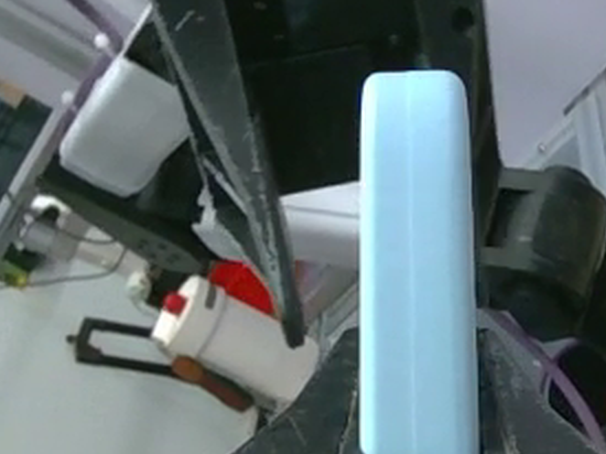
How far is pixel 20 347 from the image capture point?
9.865 ft

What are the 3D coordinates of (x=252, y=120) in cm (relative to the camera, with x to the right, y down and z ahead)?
(-1.3, -2.9, 26.8)

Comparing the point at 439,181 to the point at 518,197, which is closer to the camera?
the point at 439,181

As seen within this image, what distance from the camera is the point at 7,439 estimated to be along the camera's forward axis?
2.818 meters

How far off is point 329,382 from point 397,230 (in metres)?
0.024

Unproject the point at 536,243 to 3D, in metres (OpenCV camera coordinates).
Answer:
(0.132, 0.009, 0.525)

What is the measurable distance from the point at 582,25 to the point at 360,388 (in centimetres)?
74.1

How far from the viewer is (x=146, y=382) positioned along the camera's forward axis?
3106mm

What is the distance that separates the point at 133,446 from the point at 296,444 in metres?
2.976

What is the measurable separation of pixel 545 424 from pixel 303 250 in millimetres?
519

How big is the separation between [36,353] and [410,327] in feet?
10.000

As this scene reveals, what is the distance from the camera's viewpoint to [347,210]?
0.573 m

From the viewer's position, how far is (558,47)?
0.805m

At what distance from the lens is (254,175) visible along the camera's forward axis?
0.265m

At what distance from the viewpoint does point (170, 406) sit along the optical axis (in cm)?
309.6

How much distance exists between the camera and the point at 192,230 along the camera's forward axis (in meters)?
0.643

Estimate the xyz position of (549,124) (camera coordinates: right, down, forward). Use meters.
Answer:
(0.228, -0.094, 0.861)

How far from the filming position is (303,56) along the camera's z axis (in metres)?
0.278

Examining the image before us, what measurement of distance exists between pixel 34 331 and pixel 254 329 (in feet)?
7.069
